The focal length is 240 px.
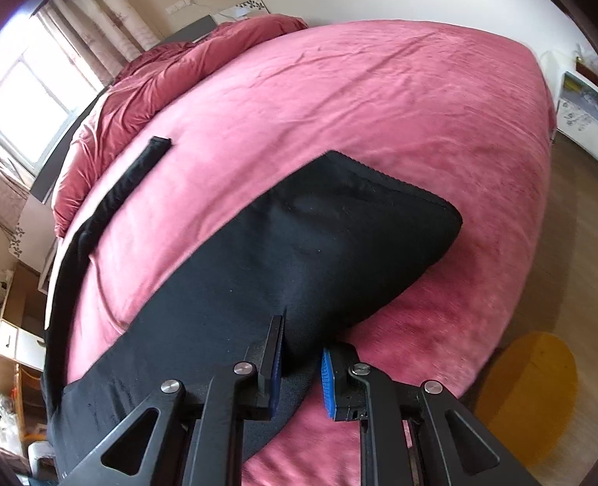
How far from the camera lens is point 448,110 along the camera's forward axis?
0.603 feet

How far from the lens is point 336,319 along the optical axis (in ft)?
0.353

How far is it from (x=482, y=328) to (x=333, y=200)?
0.118 metres

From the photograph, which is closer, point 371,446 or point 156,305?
point 371,446

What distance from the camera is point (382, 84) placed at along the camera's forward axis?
253 mm

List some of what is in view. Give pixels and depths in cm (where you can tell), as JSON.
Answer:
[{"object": "pants", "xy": [302, 236], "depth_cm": 14.0}, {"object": "bunched red duvet", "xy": [146, 78]}, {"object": "yellow round stool", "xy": [535, 395]}]

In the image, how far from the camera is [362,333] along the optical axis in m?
0.116

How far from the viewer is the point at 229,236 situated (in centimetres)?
17.0

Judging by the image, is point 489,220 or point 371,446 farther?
point 489,220

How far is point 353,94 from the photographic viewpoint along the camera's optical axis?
0.255 m

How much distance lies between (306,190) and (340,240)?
0.055 m

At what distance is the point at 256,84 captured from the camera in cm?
41.7

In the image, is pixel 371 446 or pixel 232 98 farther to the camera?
pixel 232 98

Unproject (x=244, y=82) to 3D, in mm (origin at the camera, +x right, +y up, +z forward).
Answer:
(-128, 384, 465)

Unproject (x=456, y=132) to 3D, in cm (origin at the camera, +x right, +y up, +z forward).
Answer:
(14.0, 10.2, 16.5)

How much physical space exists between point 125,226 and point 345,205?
0.355 meters

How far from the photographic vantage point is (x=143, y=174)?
37.4cm

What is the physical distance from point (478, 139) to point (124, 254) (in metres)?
0.435
